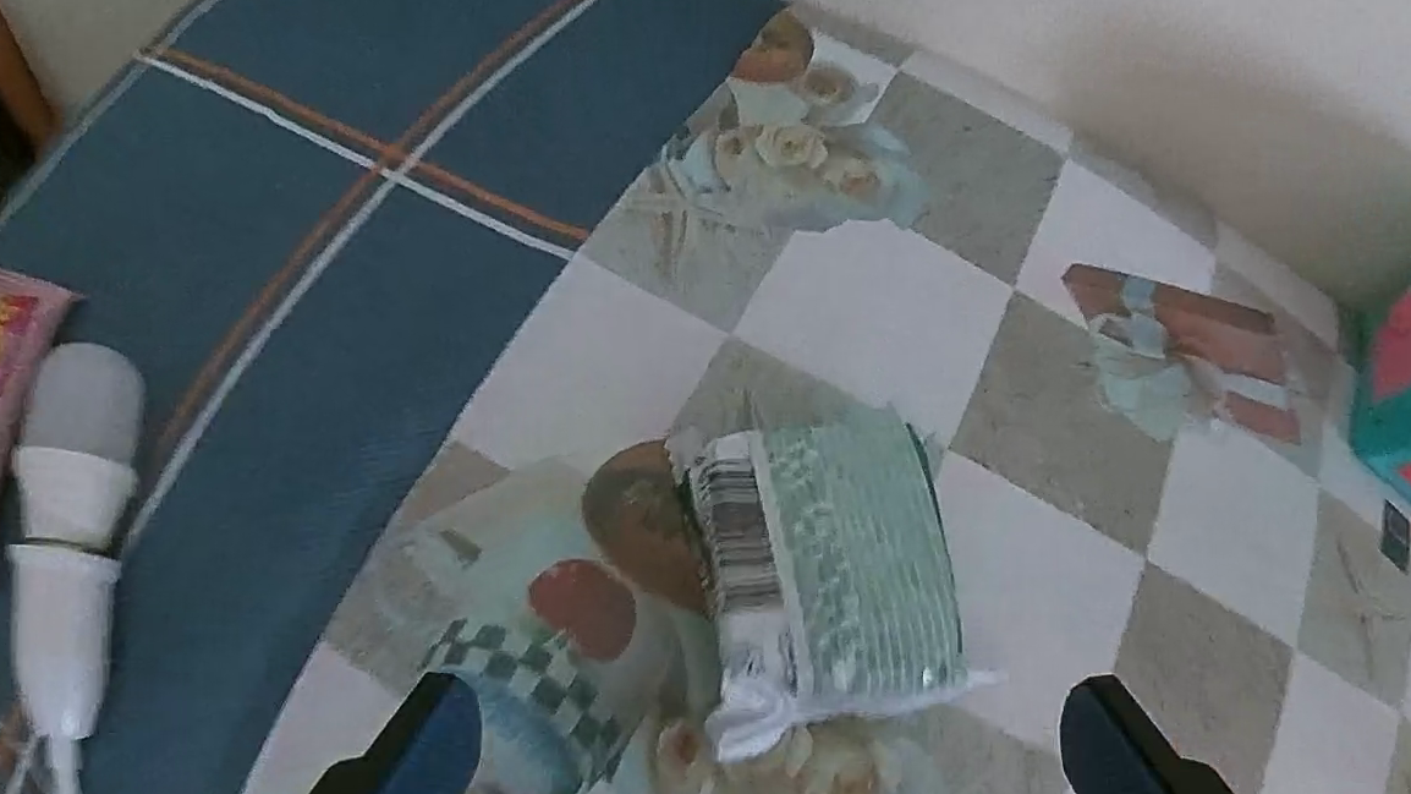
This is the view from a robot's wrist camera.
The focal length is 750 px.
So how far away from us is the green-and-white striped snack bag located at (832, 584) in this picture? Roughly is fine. Roughly 6 inches
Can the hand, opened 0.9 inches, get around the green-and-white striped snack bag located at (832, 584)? No
